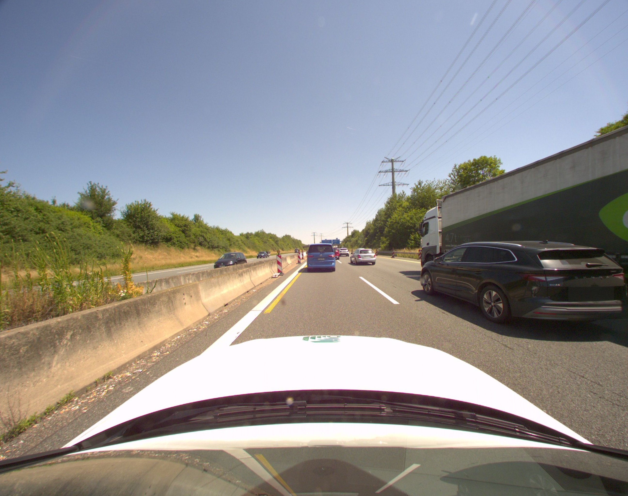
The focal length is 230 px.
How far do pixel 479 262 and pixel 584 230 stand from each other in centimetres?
286

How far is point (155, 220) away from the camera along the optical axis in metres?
38.6

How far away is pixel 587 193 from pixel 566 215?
66 centimetres

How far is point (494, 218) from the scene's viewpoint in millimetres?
8394

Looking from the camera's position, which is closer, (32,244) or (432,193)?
(32,244)

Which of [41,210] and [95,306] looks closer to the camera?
[95,306]

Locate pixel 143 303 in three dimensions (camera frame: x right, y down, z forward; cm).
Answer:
(-277, 89, 372)

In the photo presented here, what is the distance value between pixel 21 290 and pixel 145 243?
4159 centimetres

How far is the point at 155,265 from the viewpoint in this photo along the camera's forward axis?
98.3ft

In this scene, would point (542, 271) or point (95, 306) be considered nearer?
point (95, 306)

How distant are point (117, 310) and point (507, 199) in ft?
34.2

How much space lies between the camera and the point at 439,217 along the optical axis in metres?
12.4

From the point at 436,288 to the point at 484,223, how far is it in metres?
4.04

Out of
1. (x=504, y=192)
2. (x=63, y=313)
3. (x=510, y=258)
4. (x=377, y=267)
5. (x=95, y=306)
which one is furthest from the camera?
(x=377, y=267)

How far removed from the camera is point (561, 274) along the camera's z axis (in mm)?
3719

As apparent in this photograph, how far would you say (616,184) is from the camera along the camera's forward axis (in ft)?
16.3

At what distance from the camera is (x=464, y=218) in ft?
33.2

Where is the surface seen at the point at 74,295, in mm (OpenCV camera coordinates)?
(-3199, 634, 3076)

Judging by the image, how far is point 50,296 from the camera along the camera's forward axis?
3.07 m

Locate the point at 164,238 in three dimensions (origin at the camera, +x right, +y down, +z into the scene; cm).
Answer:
(-2827, -137, 4306)

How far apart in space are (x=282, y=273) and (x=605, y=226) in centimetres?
1244

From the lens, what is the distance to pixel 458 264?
575cm

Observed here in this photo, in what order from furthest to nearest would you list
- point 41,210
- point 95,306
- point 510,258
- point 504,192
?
point 41,210 > point 504,192 > point 510,258 > point 95,306
